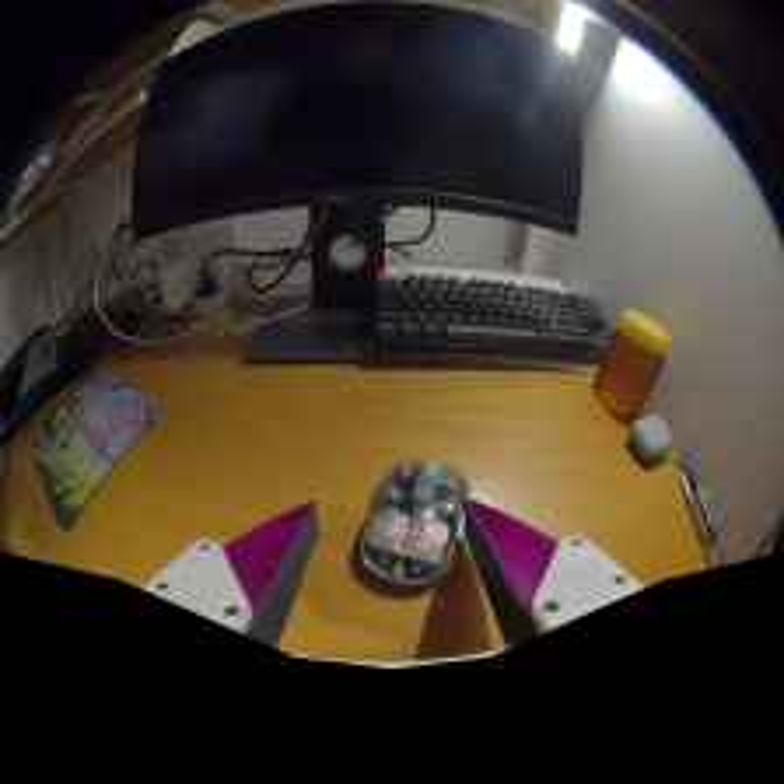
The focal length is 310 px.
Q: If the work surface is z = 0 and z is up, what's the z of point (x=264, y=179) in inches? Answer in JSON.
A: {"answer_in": 8.5}
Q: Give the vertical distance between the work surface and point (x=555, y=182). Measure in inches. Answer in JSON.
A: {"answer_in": 9.4}
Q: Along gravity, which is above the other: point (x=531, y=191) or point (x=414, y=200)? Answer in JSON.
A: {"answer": "point (x=531, y=191)"}
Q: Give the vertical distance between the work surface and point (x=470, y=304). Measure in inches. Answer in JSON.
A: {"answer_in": 2.4}
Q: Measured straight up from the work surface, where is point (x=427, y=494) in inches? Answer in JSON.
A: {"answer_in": 2.1}
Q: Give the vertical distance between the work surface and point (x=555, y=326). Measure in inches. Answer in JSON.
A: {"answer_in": 2.1}
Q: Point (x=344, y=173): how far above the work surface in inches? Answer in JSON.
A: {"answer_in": 8.4}
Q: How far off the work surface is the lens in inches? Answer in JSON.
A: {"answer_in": 8.0}
